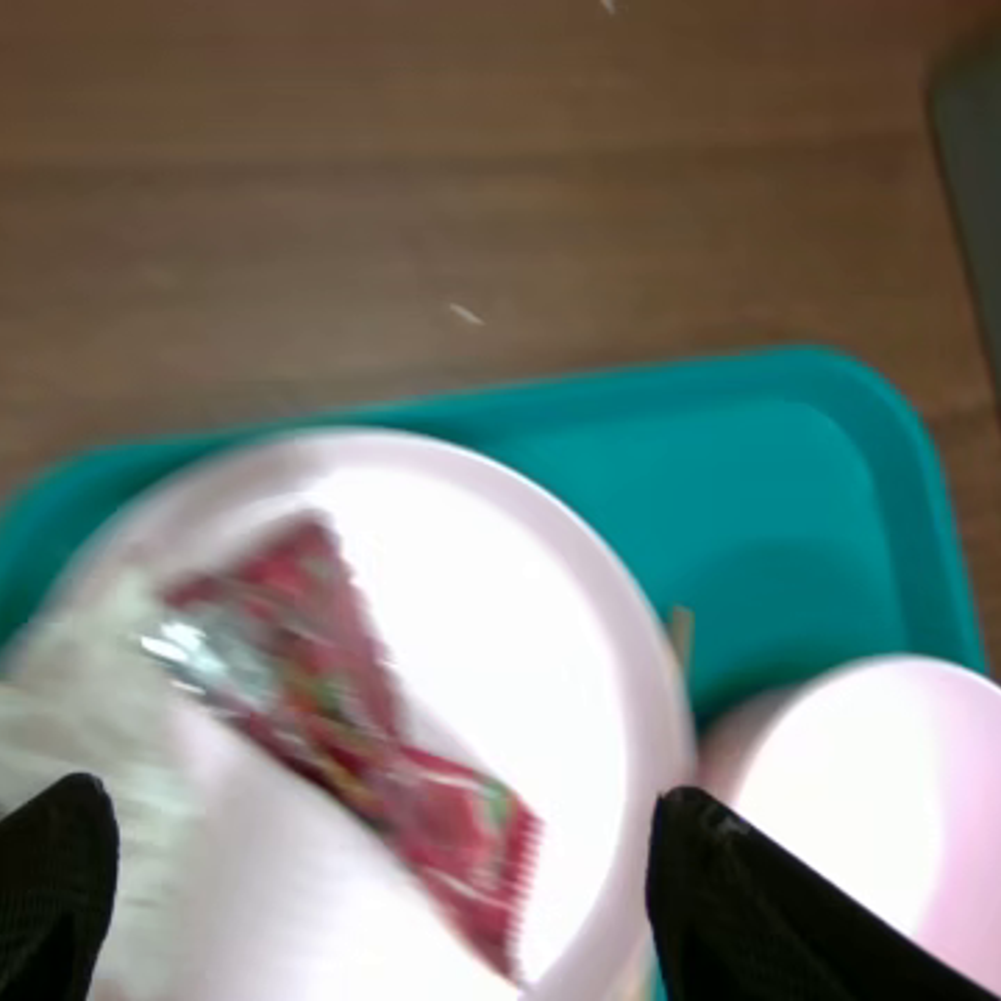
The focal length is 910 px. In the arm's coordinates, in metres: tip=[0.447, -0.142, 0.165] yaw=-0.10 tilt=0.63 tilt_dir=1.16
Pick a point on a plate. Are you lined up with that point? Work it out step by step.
Plate: at (515, 627)
Spot straight below the gripper: (257, 703)
Gap right in the image: about 0.077 m
Gap up in the image: about 0.022 m
Image right, in the arm's axes = (cos(yaw), sin(yaw)) = (cos(-0.10), sin(-0.10)) = (0.995, -0.100)
Image up, in the arm's axes = (-sin(yaw), cos(yaw)) = (0.100, 0.995)
Move = gap right * image right + gap up * image up = 0.077 * (0.995, -0.100) + 0.022 * (0.100, 0.995) = (0.079, 0.014) m
Goal = tip + move = (0.447, -0.142) + (0.079, 0.014) = (0.526, -0.128) m
Length of the move = sqrt(0.079^2 + 0.014^2) = 0.080 m
Lined up (within 0.02 m)? 0.080 >= 0.02, so no
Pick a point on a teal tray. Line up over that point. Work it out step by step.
Teal tray: at (746, 468)
Spot straight below the gripper: (257, 703)
Gap right in the image: about 0.159 m
Gap up in the image: about 0.074 m
Image right, in the arm's axes = (cos(yaw), sin(yaw)) = (cos(-0.10), sin(-0.10)) = (0.995, -0.100)
Image up, in the arm's axes = (-sin(yaw), cos(yaw)) = (0.100, 0.995)
Move = gap right * image right + gap up * image up = 0.159 * (0.995, -0.100) + 0.074 * (0.100, 0.995) = (0.166, 0.058) m
Goal = tip + move = (0.447, -0.142) + (0.166, 0.058) = (0.613, -0.084) m
Length of the move = sqrt(0.166^2 + 0.058^2) = 0.176 m
Lined up before moving (within 0.02 m)? 0.176 >= 0.02, so no
